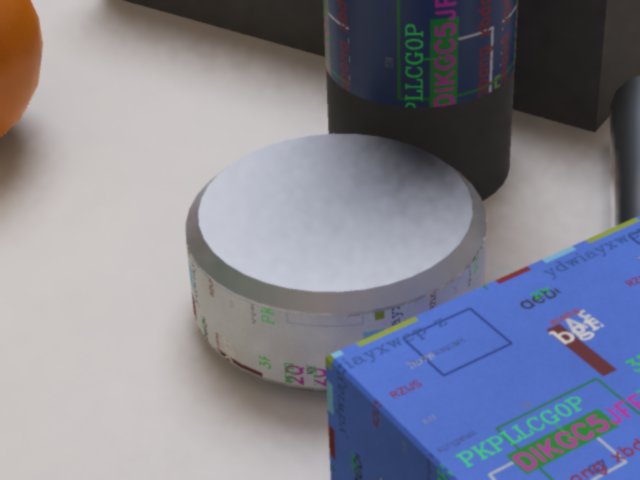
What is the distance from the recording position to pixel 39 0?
60.7cm

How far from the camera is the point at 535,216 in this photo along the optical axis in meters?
0.475

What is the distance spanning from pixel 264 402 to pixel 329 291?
0.040 meters

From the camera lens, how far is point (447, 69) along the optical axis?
447 mm

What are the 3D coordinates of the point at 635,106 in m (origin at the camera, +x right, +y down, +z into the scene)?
(0.101, -0.043, 0.479)

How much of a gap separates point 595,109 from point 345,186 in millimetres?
119

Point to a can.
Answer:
[327, 249]

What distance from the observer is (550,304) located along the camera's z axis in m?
0.324

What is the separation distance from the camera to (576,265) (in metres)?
0.335

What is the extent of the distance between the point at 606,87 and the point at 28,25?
0.636 feet

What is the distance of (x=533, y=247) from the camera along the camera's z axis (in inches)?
18.17

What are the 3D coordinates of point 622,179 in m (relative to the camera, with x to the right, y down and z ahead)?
(0.091, -0.018, 0.452)

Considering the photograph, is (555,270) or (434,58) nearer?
(555,270)

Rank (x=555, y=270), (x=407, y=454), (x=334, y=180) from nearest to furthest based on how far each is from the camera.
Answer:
1. (x=407, y=454)
2. (x=555, y=270)
3. (x=334, y=180)

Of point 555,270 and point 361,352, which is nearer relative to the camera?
point 361,352

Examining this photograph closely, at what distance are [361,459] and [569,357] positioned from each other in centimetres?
4.9

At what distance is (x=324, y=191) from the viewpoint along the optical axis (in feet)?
1.404

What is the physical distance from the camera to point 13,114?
49.5 cm
